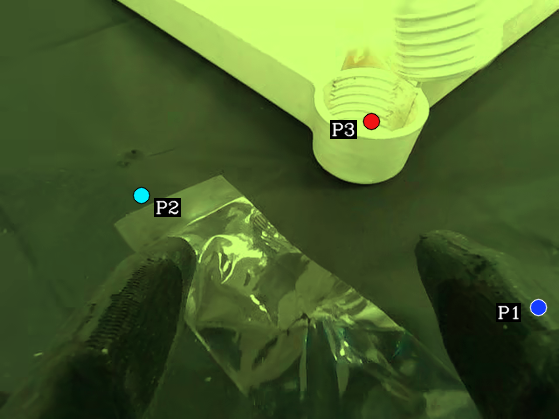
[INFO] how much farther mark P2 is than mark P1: 12.0 centimetres
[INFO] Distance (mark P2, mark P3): 12.6 centimetres
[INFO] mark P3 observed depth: 19.1 centimetres
